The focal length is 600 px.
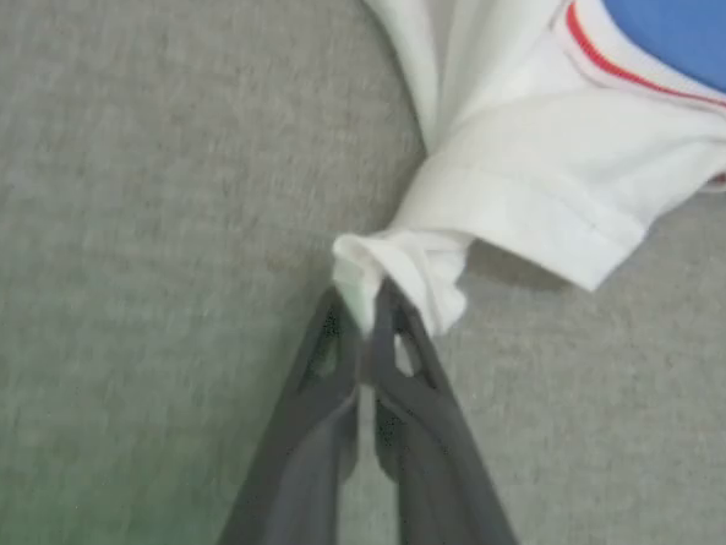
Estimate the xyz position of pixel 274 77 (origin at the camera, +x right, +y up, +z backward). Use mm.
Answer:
(-18, 39, -119)

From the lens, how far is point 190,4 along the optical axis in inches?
4.44

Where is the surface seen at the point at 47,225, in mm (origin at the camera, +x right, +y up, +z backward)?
(-49, 7, -92)

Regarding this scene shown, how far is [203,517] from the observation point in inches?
3.70

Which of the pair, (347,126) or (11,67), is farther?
(347,126)

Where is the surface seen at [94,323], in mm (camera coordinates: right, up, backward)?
(-42, -8, -93)

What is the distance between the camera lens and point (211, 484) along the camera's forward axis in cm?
9.4

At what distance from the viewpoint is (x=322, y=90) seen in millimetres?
124

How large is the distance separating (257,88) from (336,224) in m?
0.03

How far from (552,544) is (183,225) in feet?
0.33

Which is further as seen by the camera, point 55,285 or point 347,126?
point 347,126

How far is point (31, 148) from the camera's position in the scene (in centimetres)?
9.3

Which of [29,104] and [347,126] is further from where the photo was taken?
[347,126]

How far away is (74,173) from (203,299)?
1.15 inches

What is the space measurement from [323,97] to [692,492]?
0.440 ft

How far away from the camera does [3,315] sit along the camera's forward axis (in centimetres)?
8.6

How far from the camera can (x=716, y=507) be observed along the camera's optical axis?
0.16 metres

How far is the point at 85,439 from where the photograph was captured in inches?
3.48

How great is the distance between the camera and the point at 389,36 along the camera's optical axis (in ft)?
0.45

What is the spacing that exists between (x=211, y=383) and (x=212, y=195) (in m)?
0.03

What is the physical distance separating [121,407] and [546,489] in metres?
0.09
